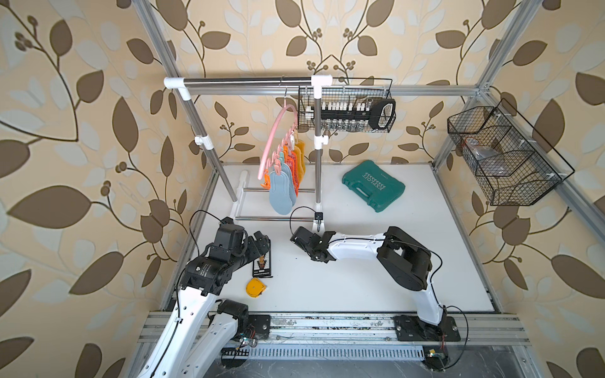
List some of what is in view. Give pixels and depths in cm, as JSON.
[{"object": "yellow tape measure", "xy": [254, 288], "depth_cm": 82.4}]
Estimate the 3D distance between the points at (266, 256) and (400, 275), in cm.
54.0
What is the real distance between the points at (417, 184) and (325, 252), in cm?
69.8
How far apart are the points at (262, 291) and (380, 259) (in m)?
0.505
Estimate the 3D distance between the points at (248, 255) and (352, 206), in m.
0.561
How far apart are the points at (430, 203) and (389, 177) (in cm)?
21.6
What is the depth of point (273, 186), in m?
0.768
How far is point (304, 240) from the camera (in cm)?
72.6
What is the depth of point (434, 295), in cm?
58.1
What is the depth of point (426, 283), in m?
0.531
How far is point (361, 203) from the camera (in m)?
1.071
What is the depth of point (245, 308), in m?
0.684
